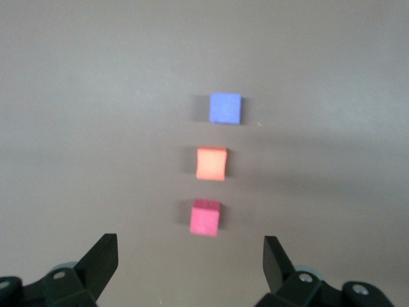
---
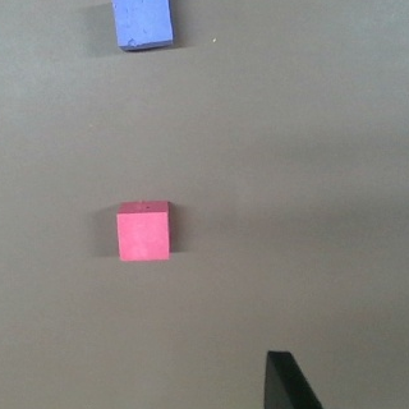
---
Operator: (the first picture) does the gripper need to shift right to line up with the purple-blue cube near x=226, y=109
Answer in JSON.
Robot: {"result": true}
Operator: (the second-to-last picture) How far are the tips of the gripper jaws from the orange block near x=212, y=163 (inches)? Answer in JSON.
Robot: {"result_in": 14.7}
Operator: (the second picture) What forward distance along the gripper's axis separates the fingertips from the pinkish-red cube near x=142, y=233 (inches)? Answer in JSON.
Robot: {"result_in": 16.9}
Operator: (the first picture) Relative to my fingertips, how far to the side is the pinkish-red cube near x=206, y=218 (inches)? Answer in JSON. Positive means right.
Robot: {"right_in": 0.3}
